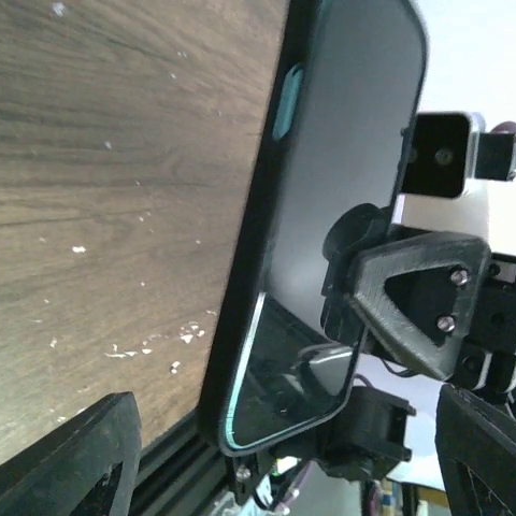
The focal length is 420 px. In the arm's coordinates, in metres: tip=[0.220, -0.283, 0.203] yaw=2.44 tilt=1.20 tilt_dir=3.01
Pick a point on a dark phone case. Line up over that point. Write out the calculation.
Dark phone case: at (260, 247)
Spot straight below the gripper: (287, 415)
Gap right in the image ≈ 0.007 m, after correcting for the viewing angle (in raw pixels, the point is left of the landing spot)
Gap up in the image ≈ 0.040 m
Image right, in the arm's axes = (cos(yaw), sin(yaw)) = (cos(2.44), sin(2.44)) = (-0.764, 0.645)
Image up, in the arm's axes = (-sin(yaw), cos(yaw)) = (-0.645, -0.764)
Move = gap right × image right + gap up × image up = 0.007 × (-0.764, 0.645) + 0.040 × (-0.645, -0.764) = (-0.031, -0.026) m
Target = tip + move = (0.220, -0.283) + (-0.031, -0.026) = (0.189, -0.309) m
Length of the move = √((-0.031)² + (-0.026)²) = 0.040 m
Lined up before moving (within 0.02 m)? 0.040 ≥ 0.02, so no
